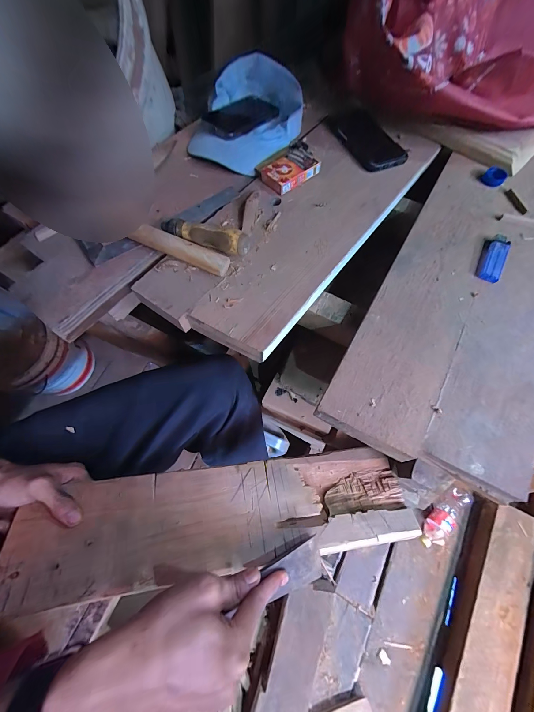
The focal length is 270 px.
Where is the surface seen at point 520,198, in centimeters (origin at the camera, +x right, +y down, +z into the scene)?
(39.8, -24.8, 42.8)

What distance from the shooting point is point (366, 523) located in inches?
13.32

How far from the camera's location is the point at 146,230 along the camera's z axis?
402 mm

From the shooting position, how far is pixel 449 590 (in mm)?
781

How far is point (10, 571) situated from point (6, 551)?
2.1 centimetres

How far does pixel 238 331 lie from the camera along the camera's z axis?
35.1cm

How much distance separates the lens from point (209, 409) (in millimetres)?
421

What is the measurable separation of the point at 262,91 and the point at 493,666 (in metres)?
1.38

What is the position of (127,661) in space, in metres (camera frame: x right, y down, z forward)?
(-0.095, 0.209, 0.186)

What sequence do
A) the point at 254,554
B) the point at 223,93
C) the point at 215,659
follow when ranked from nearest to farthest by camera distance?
1. the point at 215,659
2. the point at 254,554
3. the point at 223,93

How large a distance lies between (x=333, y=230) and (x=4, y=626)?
614mm

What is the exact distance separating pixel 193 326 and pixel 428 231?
14.72 inches

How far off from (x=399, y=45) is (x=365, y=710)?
4.403ft

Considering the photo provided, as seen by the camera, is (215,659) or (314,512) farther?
(314,512)

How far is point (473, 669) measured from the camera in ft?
2.19

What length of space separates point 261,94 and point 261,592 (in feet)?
2.49

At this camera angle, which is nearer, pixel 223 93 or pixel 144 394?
pixel 144 394

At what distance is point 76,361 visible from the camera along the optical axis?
0.96 m

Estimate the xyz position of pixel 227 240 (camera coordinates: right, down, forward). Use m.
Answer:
(-0.055, -0.158, 0.374)

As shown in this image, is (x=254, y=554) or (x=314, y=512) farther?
(x=314, y=512)

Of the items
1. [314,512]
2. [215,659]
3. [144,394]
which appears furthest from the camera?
[144,394]

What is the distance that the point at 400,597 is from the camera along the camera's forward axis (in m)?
0.78

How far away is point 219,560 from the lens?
0.984ft
